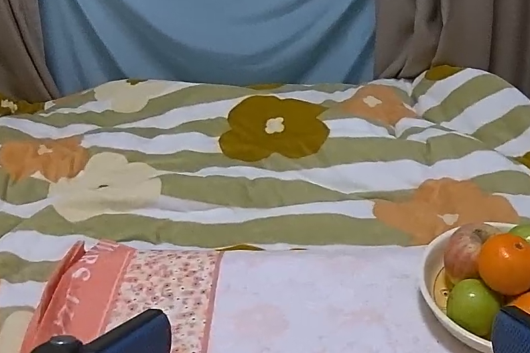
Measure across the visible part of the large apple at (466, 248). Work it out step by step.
Actual span ≈ 6.3 cm
Opposite edges: (451, 281), (478, 224)
Apparent span = √((478 − 451)² + (281 − 224)²) = 63 px
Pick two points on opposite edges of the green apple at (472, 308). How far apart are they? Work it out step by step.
Actual span ≈ 4.2 cm
Opposite edges: (463, 327), (484, 285)
Apparent span = √((484 − 463)² + (327 − 285)²) = 47 px
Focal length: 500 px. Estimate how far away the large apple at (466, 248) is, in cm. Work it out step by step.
Distance = focal length × actual span / apparent span = 500 × 6.3 / 63 = 50.0 cm
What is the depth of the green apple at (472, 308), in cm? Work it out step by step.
Distance = focal length × actual span / apparent span = 500 × 4.2 / 47 = 44.7 cm
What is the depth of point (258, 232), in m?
0.898
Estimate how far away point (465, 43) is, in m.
1.423
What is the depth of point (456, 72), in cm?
136.3
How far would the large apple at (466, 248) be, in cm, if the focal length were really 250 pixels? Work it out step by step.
Distance = focal length × actual span / apparent span = 250 × 6.3 / 63 = 25.0 cm
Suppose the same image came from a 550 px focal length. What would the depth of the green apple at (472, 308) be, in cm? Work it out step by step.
Distance = focal length × actual span / apparent span = 550 × 4.2 / 47 = 49.1 cm
